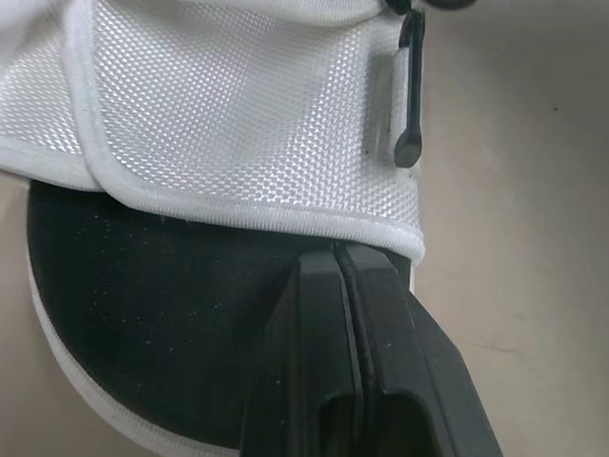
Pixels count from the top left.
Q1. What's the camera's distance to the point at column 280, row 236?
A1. about 3.9 inches

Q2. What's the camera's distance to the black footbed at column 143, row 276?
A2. about 3.9 inches

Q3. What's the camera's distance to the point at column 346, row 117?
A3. about 4.4 inches

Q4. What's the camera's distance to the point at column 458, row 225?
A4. about 5.5 inches

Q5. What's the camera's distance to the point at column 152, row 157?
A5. about 4.1 inches

